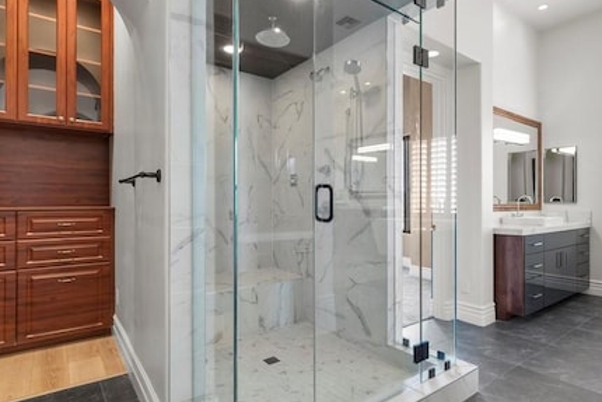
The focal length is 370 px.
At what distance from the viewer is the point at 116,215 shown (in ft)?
10.1

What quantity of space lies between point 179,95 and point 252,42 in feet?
2.95

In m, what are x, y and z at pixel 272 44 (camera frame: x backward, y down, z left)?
(-2.60, -1.09, 0.19)

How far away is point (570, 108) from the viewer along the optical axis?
4228 millimetres

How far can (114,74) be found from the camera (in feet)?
10.3

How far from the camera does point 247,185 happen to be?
8.03 ft

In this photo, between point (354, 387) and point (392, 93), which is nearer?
point (354, 387)

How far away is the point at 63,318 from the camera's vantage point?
9.69 feet

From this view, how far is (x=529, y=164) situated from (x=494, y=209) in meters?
0.96

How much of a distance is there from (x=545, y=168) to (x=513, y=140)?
2.73 ft

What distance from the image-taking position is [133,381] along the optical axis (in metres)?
2.27

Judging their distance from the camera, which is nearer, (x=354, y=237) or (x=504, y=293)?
(x=354, y=237)

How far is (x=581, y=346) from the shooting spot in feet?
8.67

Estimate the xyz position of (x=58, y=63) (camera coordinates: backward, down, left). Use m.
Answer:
(-2.96, -1.05, 1.84)

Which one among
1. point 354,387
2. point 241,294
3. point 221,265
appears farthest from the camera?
point 241,294

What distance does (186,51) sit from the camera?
1664 mm

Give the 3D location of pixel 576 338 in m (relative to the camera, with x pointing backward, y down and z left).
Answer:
(-2.80, 1.10, -2.20)

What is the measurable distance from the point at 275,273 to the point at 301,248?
0.27m

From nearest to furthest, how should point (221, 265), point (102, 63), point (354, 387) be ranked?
point (221, 265), point (354, 387), point (102, 63)

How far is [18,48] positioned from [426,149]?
3.08 m

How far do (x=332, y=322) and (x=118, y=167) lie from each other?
2037 millimetres

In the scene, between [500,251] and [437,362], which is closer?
[437,362]

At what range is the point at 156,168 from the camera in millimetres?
1819
